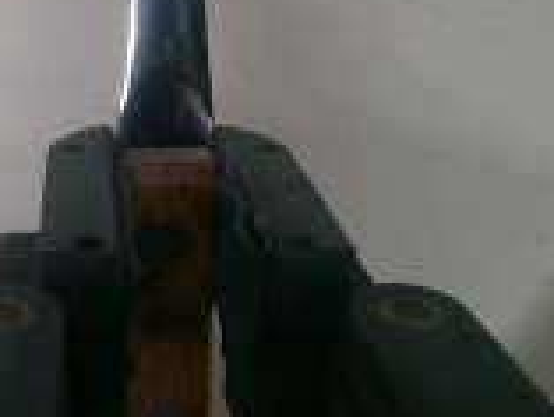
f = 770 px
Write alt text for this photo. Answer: A utensil with a brown handle and a shiny metal end sits between dark gripper jaws against a pale background.
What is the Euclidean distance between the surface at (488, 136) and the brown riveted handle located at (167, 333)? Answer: 7.0 centimetres
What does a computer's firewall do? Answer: It filters network traffic.
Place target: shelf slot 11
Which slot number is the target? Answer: Slot 11
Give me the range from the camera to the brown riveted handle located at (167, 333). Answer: 9.4 centimetres
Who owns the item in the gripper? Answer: The photo can't show that.
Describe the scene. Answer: A dark gripper is seen close up, with a brown wood-look handle between its jaws. A shiny metal part extends upward from the handle, and the background is a plain pale grey surface. The picture is dim and somewhat blurry.
